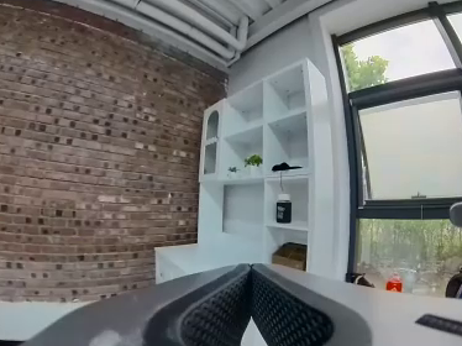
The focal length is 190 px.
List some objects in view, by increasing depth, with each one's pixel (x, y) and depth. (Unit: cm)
1. red can: [394, 283], 89.0 cm
2. white shelf cabinet: [271, 136], 105.4 cm
3. green potted plant: [253, 162], 111.5 cm

